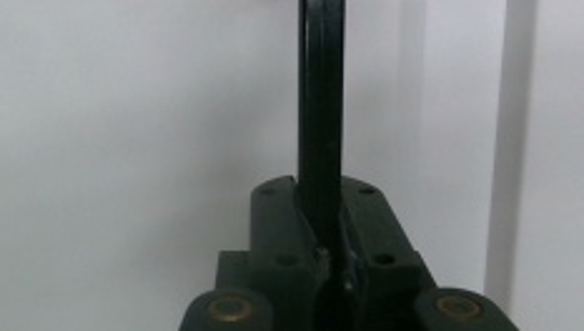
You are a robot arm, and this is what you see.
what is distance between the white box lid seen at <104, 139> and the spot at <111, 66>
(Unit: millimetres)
23

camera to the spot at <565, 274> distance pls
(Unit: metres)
0.195

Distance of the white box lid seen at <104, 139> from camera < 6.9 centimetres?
No

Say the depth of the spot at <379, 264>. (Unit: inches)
3.2

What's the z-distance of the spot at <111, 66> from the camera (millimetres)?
165

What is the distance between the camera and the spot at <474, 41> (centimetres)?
17.9

